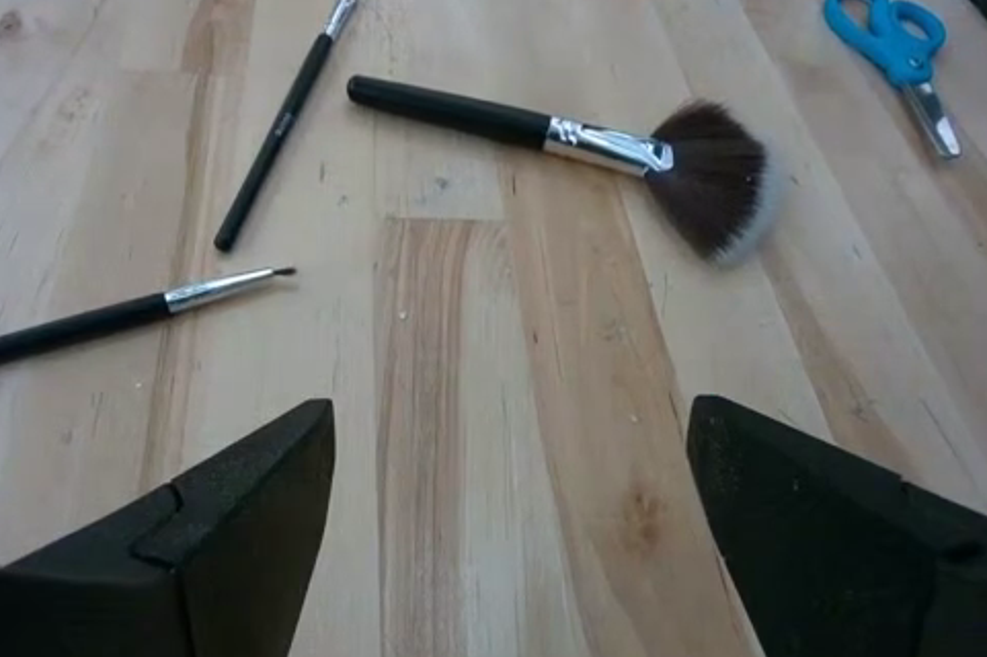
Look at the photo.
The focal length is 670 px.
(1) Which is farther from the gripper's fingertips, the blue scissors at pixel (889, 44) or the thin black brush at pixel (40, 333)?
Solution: blue scissors
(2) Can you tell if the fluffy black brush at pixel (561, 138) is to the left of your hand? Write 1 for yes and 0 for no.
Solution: 0
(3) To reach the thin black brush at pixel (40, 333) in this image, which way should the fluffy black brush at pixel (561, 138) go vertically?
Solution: down
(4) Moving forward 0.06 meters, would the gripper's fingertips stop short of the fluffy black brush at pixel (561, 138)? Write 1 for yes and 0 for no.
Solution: 1
